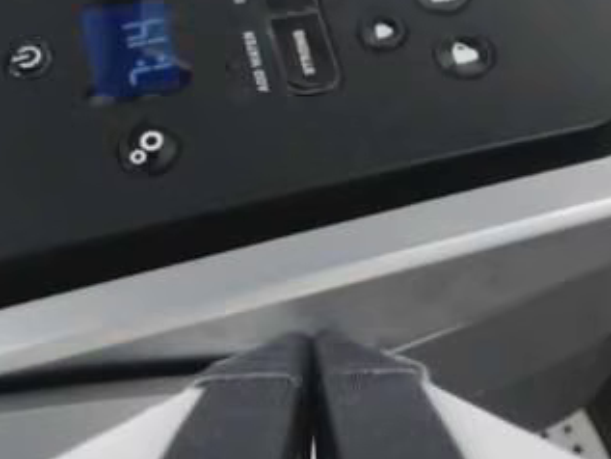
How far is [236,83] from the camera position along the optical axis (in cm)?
21.8

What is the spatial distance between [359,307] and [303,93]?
39 mm

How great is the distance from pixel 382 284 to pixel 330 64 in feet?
0.137

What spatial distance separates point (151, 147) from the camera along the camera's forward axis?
210mm

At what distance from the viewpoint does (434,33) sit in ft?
0.738

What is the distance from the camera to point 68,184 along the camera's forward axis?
8.23 inches

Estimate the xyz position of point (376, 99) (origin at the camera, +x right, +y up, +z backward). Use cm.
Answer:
(1.2, 2.3, -21.6)

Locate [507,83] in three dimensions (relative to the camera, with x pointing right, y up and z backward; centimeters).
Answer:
(3.6, 2.6, -21.9)

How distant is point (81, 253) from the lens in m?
0.203

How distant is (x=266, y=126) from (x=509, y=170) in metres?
0.043

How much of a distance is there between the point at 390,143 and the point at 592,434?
298mm

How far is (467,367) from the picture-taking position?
235 millimetres

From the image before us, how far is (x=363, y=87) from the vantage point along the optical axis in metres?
0.217

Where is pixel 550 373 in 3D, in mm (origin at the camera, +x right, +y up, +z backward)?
(52, -31, -260)

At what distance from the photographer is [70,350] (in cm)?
19.9

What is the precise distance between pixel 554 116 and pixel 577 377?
7.8 cm

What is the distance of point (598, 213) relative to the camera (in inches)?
8.28
